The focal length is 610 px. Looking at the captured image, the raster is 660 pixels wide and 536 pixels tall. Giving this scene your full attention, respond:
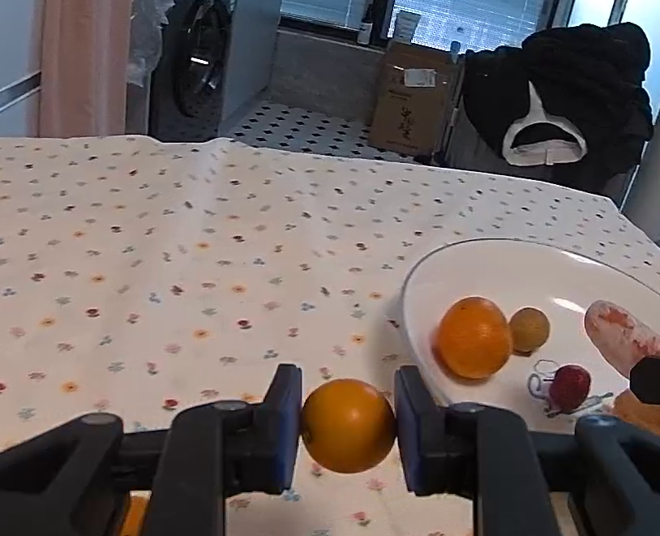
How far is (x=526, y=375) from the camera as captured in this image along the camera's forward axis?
326 mm

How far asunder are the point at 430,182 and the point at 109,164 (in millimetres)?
284

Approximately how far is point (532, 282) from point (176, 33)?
1505 millimetres

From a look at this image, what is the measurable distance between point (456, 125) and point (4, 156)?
1.061m

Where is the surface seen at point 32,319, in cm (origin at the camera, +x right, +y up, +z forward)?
(-16.0, -2.9, 29.6)

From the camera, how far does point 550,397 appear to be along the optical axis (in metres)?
0.304

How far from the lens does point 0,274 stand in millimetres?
319

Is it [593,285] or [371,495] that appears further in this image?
[593,285]

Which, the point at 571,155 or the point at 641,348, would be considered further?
the point at 571,155

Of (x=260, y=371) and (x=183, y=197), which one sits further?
(x=183, y=197)

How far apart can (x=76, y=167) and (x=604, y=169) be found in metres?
1.074

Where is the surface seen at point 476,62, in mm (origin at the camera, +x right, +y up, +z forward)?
(317, 446, 1229)

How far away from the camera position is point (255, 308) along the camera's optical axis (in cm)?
34.4

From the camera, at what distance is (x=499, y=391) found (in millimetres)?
311

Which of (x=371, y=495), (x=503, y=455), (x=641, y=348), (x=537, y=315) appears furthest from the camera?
(x=537, y=315)

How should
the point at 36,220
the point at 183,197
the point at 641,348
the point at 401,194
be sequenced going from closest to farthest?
the point at 641,348 < the point at 36,220 < the point at 183,197 < the point at 401,194

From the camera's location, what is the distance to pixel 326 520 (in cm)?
23.4

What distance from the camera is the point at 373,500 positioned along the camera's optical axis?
24.6 centimetres

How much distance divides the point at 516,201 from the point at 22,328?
1.428 ft

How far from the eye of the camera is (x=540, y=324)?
1.091ft

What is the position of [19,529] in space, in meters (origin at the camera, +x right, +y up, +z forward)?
(-0.038, -0.032, 0.061)

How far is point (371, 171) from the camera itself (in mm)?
538

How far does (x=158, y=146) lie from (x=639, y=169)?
3.897ft
